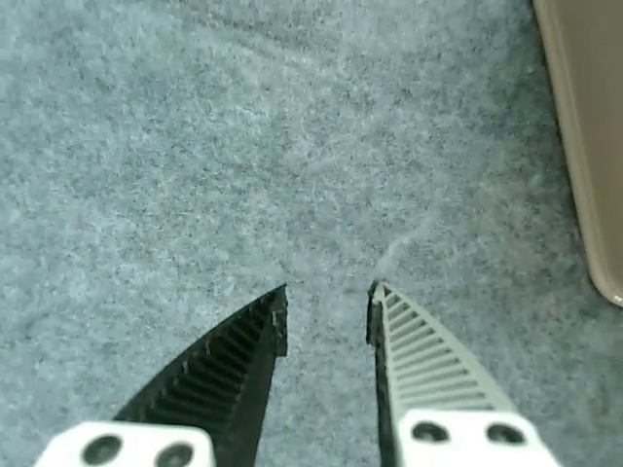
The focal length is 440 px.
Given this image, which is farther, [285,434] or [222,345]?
[285,434]

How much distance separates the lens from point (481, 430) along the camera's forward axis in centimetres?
7.5

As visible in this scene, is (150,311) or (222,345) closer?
(222,345)

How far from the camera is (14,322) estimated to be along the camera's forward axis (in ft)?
0.570

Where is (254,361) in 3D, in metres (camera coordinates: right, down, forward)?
(-0.013, 0.030, 0.103)

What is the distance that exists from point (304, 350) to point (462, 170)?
3.56 inches

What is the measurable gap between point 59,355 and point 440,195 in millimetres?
160

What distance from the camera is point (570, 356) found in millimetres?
166

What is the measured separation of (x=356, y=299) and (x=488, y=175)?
67 mm

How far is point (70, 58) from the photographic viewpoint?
16.6cm

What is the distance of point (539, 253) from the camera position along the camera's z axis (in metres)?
0.164

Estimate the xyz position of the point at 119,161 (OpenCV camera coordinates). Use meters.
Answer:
(-0.073, -0.027, 0.168)

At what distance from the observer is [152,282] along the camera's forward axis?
170 mm

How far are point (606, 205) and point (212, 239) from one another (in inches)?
5.59

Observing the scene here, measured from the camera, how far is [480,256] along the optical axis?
165 millimetres

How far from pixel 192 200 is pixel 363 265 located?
0.229 feet

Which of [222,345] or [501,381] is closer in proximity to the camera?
[222,345]

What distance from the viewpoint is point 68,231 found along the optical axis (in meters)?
0.170

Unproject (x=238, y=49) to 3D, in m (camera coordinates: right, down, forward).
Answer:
(-0.027, -0.068, 0.164)

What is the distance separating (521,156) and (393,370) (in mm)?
108

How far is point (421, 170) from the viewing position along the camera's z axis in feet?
0.537
